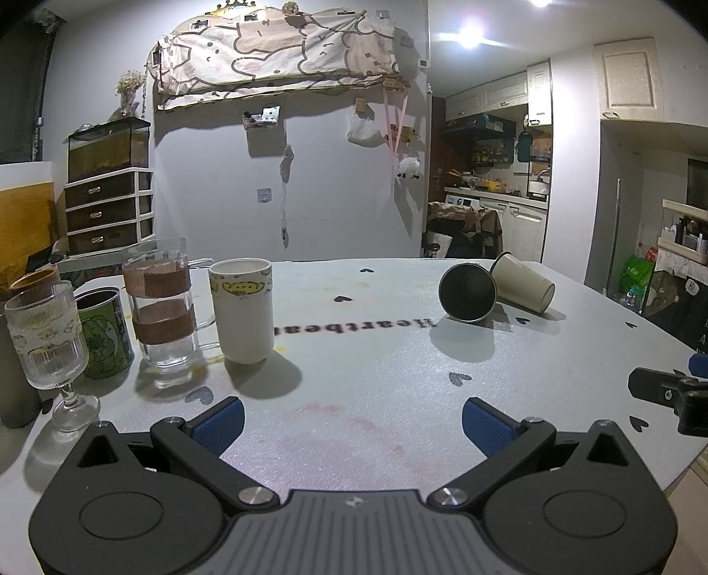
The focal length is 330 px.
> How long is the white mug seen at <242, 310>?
112 millimetres
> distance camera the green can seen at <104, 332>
280 millimetres
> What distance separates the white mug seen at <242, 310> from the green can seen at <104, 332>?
163 millimetres
